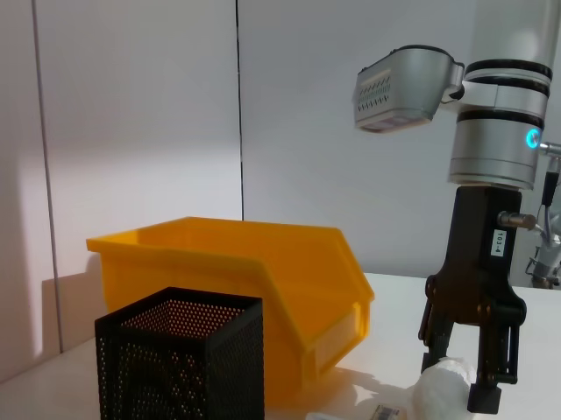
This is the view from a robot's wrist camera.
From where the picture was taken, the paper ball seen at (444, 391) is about 343 mm away.
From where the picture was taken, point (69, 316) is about 529 mm away.
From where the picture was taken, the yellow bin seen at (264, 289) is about 379 mm away.
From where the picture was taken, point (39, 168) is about 486 mm away.
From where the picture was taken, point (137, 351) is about 284 mm away.
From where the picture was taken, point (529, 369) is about 465 mm away.
